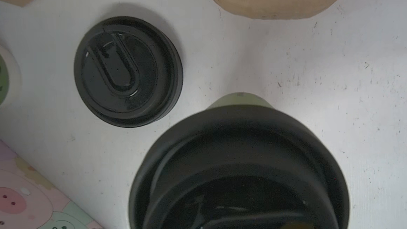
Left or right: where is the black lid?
left
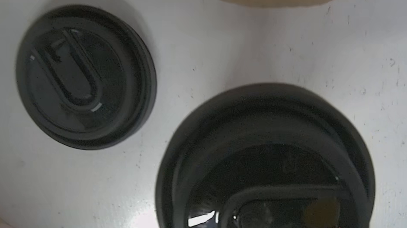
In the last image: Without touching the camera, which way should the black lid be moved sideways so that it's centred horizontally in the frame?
right
